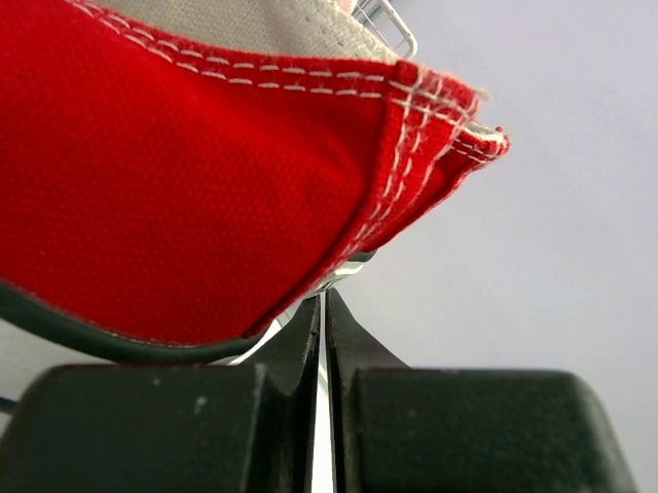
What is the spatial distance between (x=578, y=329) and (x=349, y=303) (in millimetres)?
375

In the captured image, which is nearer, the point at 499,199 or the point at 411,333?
the point at 499,199

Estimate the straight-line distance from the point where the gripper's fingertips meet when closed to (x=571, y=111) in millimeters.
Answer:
549

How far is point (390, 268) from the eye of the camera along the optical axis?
0.71m

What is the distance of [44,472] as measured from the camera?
30mm

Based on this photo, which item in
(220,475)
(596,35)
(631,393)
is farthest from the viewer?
(631,393)

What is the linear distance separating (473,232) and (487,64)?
0.806 feet

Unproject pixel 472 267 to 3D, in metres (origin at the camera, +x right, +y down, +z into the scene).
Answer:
(0.228, 0.030, 0.645)

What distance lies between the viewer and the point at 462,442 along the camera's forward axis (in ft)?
0.10

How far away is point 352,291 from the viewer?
2.478ft

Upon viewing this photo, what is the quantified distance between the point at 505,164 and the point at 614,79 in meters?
0.16

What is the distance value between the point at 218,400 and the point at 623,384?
72.6cm

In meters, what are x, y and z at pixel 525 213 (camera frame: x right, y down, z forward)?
(0.288, -0.053, 0.591)

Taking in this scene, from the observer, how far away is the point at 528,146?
570 millimetres

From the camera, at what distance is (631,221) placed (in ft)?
1.75

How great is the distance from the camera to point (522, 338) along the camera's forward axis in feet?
2.08

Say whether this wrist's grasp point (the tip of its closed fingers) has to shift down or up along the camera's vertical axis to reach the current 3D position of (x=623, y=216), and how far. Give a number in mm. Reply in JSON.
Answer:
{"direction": "up", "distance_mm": 62}

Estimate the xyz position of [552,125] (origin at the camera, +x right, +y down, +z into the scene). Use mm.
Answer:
(307, -170, 552)

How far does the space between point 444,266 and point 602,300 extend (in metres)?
0.23

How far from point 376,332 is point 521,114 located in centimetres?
43.3

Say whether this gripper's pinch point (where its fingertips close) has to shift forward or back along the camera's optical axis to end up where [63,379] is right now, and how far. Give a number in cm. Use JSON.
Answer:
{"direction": "back", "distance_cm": 11.4}

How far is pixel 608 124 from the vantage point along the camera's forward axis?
52.4cm

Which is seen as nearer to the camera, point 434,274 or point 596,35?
point 596,35

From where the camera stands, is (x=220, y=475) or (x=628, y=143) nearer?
(x=220, y=475)

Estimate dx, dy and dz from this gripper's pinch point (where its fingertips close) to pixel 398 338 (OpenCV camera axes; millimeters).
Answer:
(128, 145, 584)

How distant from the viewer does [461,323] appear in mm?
673

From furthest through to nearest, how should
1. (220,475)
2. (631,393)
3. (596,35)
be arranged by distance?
(631,393)
(596,35)
(220,475)
